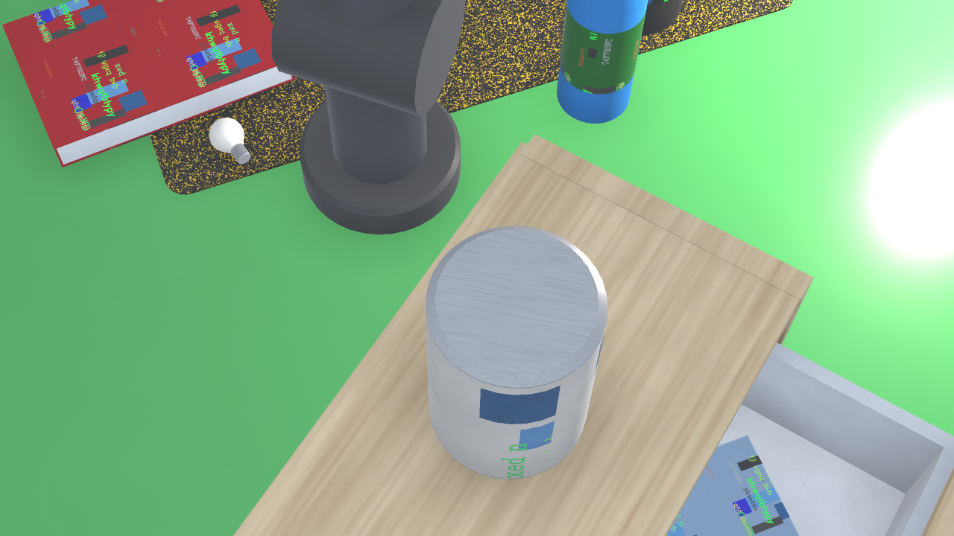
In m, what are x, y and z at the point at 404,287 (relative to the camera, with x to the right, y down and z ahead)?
(-0.055, 0.015, 1.049)

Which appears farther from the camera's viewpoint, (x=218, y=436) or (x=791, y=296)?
(x=218, y=436)

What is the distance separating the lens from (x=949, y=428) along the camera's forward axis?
999 millimetres

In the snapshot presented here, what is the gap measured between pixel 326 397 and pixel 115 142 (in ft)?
0.921

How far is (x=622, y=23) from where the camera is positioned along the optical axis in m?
1.013

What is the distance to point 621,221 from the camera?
2.310ft

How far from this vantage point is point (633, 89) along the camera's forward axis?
3.746 ft

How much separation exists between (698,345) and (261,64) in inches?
22.09

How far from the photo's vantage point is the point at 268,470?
976 mm

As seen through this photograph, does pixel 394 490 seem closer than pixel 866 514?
Yes

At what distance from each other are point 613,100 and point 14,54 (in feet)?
1.581

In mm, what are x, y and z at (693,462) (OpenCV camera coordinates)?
(100, 90, 641)

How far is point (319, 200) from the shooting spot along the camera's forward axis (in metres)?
1.058

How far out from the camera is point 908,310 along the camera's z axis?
1046 millimetres

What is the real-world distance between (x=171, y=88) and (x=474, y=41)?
0.253 meters

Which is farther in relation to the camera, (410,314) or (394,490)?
(410,314)

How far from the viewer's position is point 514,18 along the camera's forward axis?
1.173 metres
